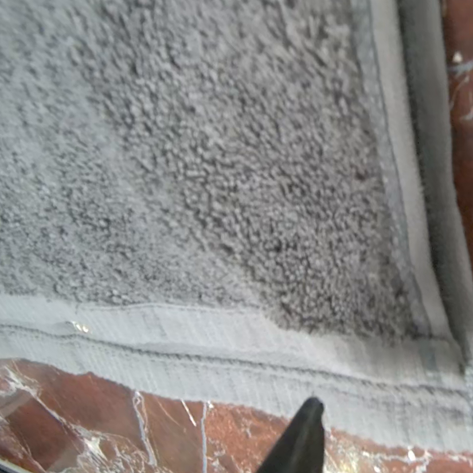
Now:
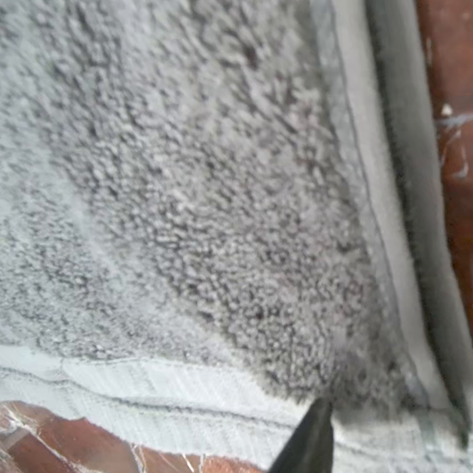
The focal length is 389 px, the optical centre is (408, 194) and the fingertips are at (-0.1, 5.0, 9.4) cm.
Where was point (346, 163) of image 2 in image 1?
[368, 95]
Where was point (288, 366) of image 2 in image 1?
[302, 298]
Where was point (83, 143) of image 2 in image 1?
[124, 80]
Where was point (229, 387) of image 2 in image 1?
[240, 329]
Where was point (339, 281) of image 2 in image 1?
[355, 210]
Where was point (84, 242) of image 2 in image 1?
[111, 182]
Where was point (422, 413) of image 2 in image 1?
[424, 341]
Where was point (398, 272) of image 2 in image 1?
[410, 200]
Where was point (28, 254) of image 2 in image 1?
[54, 197]
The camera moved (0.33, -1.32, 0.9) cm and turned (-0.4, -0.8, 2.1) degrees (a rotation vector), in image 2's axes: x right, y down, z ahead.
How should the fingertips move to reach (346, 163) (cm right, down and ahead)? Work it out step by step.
Same point in image 1: (368, 95)
Lens distortion: small, but non-square pixels can throw off triangulation
Depth by eye ≈ 7.4 cm
Right of the camera = (x - centre x) * depth / focal length = (346 - 408) * 7.4 / 389 = -1.2 cm
Down from the camera = (y - centre y) * depth / focal length = (163 - 194) * 7.4 / 389 = -0.6 cm
Offset = (right, down, depth) - fingertips = (-1.2, -0.6, 7.4) - (-0.1, 5.0, 9.4) = (-1.1, -5.6, -2.0) cm
If I closed now, would that point be between the fingertips? no
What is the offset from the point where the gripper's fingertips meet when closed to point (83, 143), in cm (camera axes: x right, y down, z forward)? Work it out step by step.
Same point in image 1: (124, 80)
Lens distortion: small
With the camera's turn undone = (124, 80) rotated by (0.4, 0.8, -2.1) degrees = (128, 89)
Parallax in y = 89 - 143 = -54 px
Pixels from centre = 89 - 194 = -105 px
Depth = (focal length * move down - pixels from centre * move ahead) / parallax = (389 * (-1.32) - (-105) * 0.9) / (-54) = (-513.48 - (-94.5)) / (-54) = -418.98 / (-54) = 7.8 cm
Right of the camera = (x - centre x) * depth / focal length = (83 - 408) * 7.8 / 389 = -6.5 cm
Down from the camera = (y - centre y) * depth / focal length = (143 - 194) * 7.8 / 389 = -1.0 cm
Offset = (right, down, depth) - fingertips = (-6.5, -1.0, 7.8) - (-0.1, 5.0, 9.4) = (-6.4, -6.0, -1.6) cm
If I closed now, would that point be between the fingertips? no
